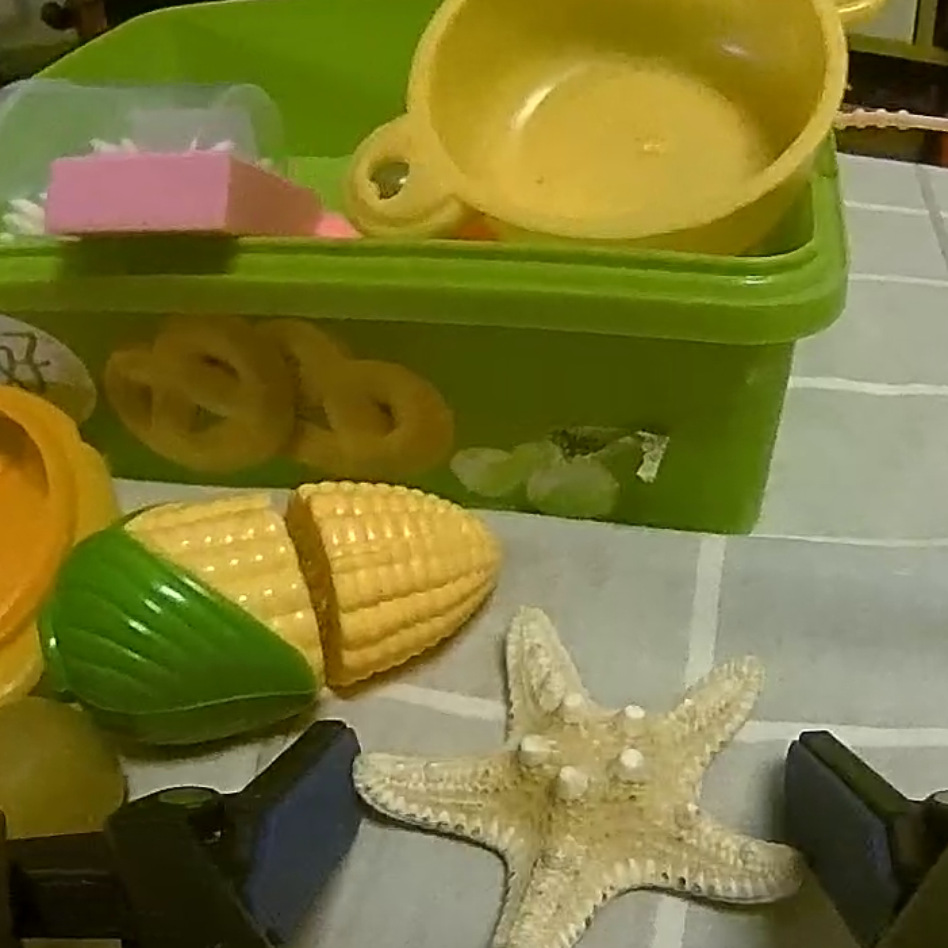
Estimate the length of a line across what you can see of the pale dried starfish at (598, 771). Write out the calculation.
Physical size ≈ 5.7 cm
Edge pixels: (423, 829), (745, 723)
Size in pixels = √((745 − 423)² + (829 − 723)²) = 339 px
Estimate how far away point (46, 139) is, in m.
0.245
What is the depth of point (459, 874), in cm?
14.9
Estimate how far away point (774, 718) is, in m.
0.171
